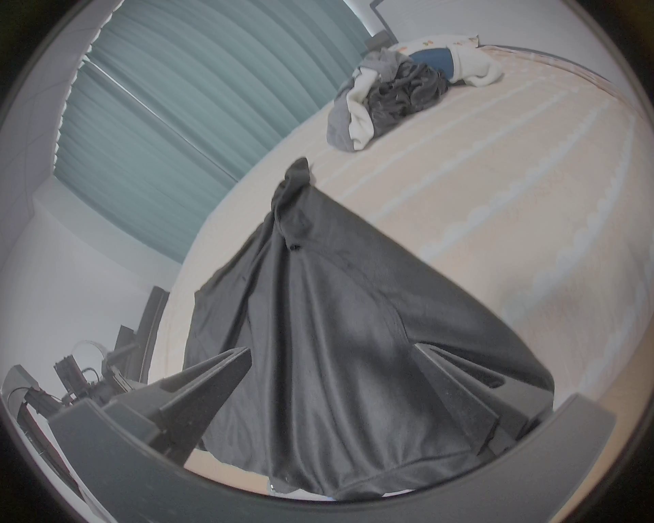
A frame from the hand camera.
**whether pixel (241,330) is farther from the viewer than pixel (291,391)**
yes

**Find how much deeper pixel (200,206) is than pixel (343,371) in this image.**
Roughly 1476 mm.

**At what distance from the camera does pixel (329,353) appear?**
Close to 141 mm.

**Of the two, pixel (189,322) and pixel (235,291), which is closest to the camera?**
Pixel (235,291) is nearer.

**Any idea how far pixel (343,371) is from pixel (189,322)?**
Approximately 507 mm.

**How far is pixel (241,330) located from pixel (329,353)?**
Around 160 mm, point to point.

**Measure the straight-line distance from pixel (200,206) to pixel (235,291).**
Estimated: 1870 mm.

